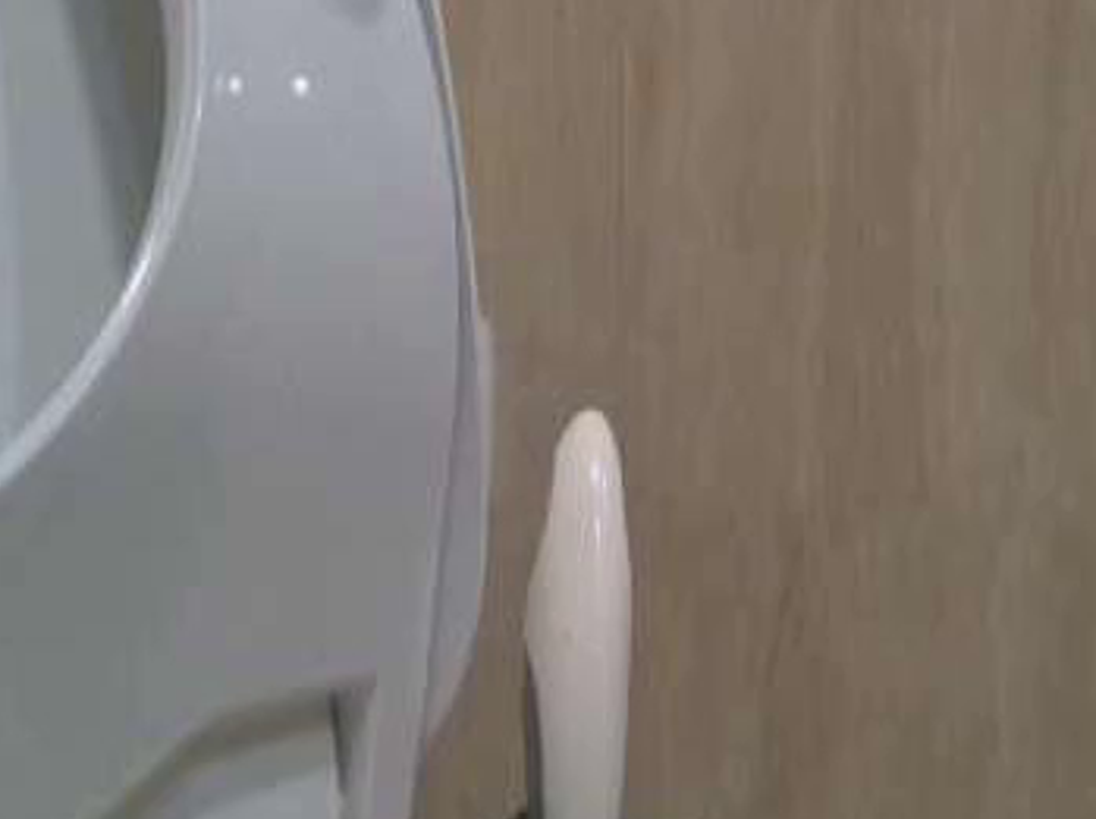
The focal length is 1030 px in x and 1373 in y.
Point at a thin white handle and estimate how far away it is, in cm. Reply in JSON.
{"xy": [579, 695], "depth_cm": 20.8}
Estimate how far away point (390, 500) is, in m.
0.285
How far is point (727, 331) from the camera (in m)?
0.565
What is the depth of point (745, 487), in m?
0.561
